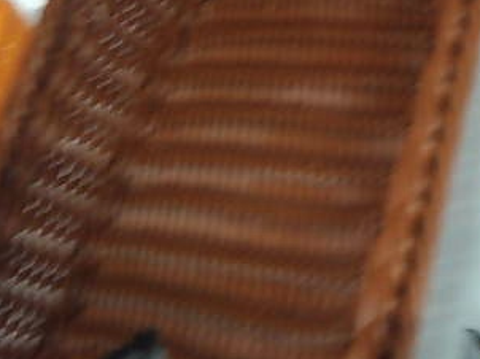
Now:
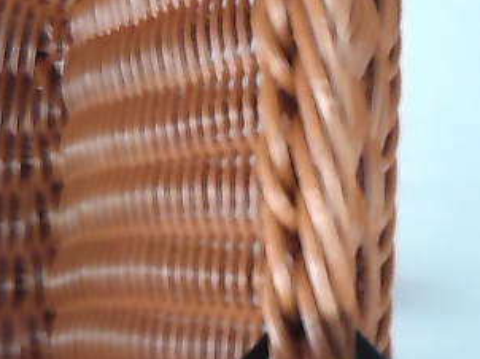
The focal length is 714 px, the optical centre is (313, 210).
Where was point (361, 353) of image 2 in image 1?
on the gripper
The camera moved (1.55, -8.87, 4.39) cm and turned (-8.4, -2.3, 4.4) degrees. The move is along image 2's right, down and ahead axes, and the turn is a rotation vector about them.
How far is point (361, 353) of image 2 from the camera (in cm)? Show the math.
Match in image 1: it moves with the camera, so can't triangulate
Depth by eye: about 11.9 cm
